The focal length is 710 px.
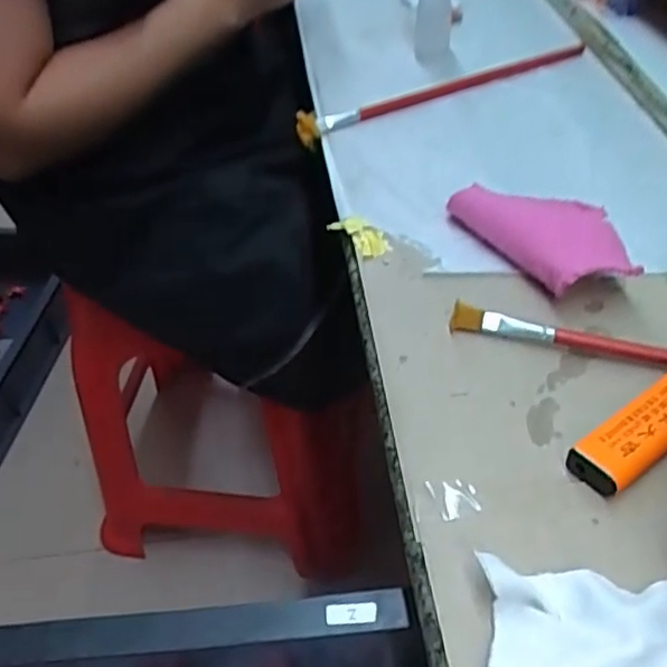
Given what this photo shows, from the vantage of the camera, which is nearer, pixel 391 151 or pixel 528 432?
pixel 528 432

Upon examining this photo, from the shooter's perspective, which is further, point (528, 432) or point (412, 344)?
point (412, 344)

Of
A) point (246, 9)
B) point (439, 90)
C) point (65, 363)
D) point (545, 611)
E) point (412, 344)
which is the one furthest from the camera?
point (65, 363)

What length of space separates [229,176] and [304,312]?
0.15 metres

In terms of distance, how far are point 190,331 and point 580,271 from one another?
1.290 ft

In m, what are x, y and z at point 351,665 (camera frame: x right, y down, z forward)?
(0.008, 0.144, 0.306)

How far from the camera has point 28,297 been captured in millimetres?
1381

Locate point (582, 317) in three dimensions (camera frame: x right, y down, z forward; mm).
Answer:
(123, -8, 349)

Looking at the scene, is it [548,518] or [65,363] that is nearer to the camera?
[548,518]

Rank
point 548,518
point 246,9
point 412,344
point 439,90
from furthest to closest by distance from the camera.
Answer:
point 246,9 → point 439,90 → point 412,344 → point 548,518

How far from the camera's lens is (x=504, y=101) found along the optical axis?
0.49 metres

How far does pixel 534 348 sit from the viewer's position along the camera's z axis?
334 mm

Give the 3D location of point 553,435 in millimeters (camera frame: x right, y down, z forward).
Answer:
(93, 43, 300)

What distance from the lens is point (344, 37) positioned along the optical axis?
0.62 metres

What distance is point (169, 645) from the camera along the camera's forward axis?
0.891ft

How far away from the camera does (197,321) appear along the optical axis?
0.62 m

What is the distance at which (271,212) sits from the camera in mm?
634

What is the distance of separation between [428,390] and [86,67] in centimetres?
38.8

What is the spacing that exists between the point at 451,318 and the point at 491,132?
174mm

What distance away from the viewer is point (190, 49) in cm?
58.2

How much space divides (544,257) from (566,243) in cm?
1.3

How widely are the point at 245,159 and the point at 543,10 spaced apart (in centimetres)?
30.7

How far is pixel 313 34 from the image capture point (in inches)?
24.26
